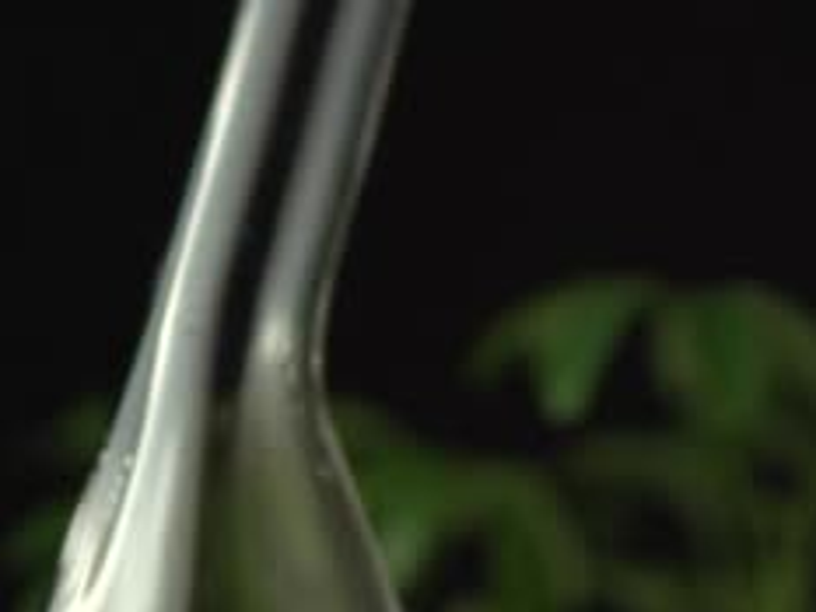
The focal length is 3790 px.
The green plant leaf at pixel (565, 340): less than 20 inches from camera? (yes/no)
No
How far does the green plant leaf at pixel (565, 340) sit from the spot at (166, 375), in inches?
11.9
Compare the depth of the spot at (691, 36) and the spot at (243, 456). Which is farther?
spot at (691, 36)
Tell me: the spot at (166, 375) or the spot at (92, 75), which is nearer the camera?
spot at (166, 375)
How far is the spot at (92, 75) away from the spot at (691, 36), in inches?
7.3
